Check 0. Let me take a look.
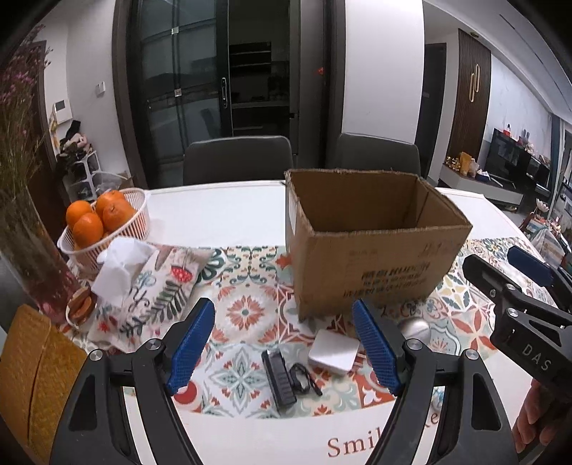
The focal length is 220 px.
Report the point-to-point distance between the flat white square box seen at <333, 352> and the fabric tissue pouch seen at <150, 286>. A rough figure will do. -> 10 inches
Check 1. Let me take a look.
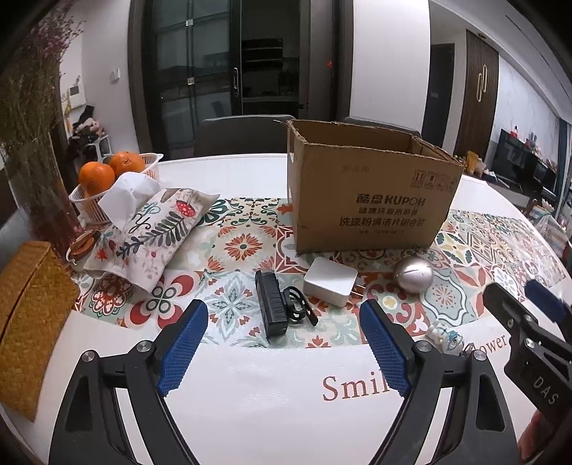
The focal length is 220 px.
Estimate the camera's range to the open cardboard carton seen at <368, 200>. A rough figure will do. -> 9 inches
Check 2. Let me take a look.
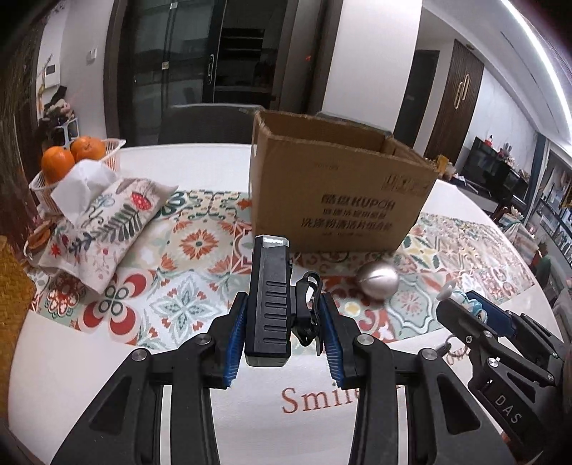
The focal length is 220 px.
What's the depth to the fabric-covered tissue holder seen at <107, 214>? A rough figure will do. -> 8 inches
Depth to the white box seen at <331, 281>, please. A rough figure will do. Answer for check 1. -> 9 inches
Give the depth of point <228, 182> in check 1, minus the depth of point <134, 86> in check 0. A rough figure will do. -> -20 inches
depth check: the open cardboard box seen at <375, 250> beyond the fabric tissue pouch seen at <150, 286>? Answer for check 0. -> No
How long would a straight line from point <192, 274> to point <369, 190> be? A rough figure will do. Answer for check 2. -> 9 inches
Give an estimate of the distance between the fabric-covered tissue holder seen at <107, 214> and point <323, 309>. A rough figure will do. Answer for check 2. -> 10 inches
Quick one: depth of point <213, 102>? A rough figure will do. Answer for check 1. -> 49 inches
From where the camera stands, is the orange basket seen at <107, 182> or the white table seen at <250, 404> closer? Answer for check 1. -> The white table
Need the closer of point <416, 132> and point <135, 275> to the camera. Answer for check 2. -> Point <135, 275>
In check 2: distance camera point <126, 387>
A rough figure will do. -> 2 inches
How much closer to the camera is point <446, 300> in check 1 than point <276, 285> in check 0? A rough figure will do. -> 4 inches
